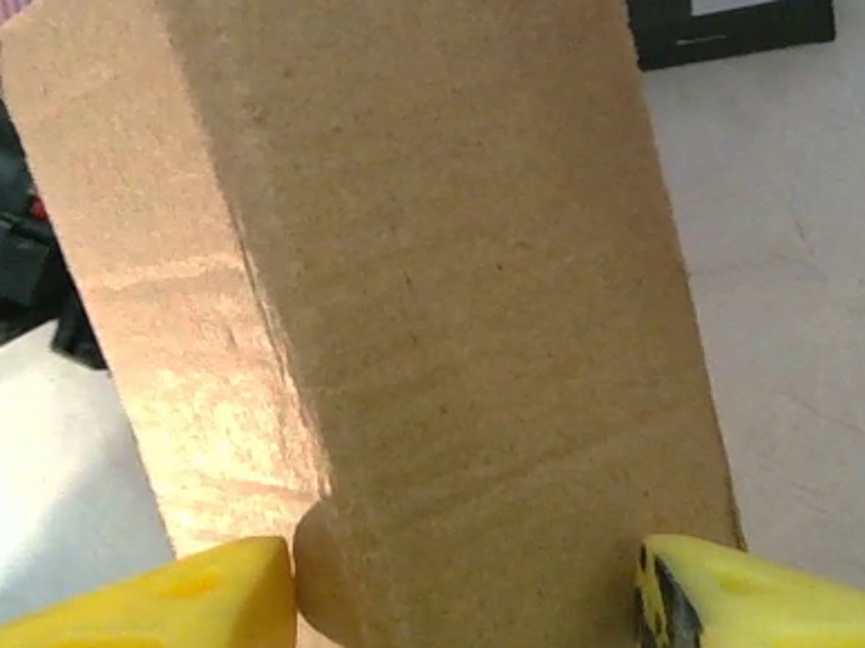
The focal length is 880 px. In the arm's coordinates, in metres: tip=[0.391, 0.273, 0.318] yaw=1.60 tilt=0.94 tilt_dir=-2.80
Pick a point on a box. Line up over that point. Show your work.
Box: pixel (459, 204)
Where the gripper would land: (462, 582)
Gap right in the image ~ 0.009 m
Gap up in the image ~ 0.034 m
Image right, in the arm's axes = (cos(yaw), sin(yaw)) = (cos(1.60), sin(1.60)) = (-0.029, 1.000)
Image up, in the arm's axes = (-sin(yaw), cos(yaw)) = (-1.000, -0.029)
Move = gap right * image right + gap up * image up = 0.009 * (-0.029, 1.000) + 0.034 * (-1.000, -0.029) = (-0.034, 0.008) m
Goal = tip + move = (0.391, 0.273) + (-0.034, 0.008) = (0.357, 0.281) m
Length of the move = sqrt((-0.034)**2 + 0.008**2) = 0.035 m
Already lined up (within 0.02 m)? 0.035 >= 0.02, so no
